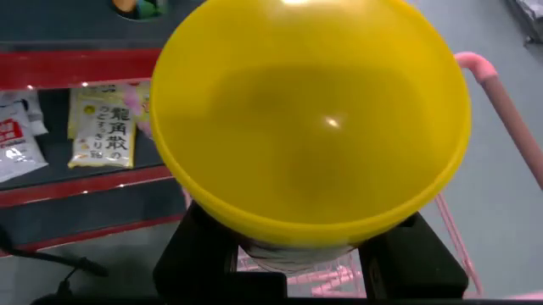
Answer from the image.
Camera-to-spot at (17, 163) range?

Around 604 millimetres

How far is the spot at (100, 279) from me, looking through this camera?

Around 991 millimetres

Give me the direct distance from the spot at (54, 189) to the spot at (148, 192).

Around 398 millimetres

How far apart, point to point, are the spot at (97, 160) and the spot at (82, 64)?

Around 394 millimetres

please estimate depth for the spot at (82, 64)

Around 312 millimetres

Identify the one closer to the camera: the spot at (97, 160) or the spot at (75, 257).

The spot at (97, 160)

